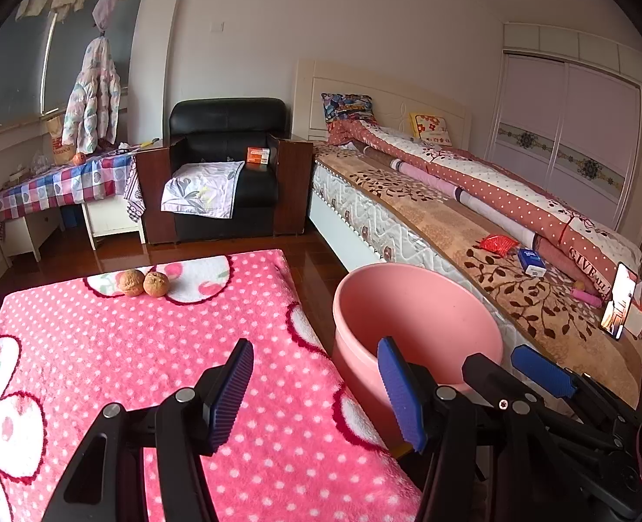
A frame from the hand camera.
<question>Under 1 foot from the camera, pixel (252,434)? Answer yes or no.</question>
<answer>Yes</answer>
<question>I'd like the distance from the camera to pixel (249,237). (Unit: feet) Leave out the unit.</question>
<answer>4.7</answer>
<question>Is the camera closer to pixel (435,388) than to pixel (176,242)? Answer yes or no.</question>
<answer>Yes</answer>
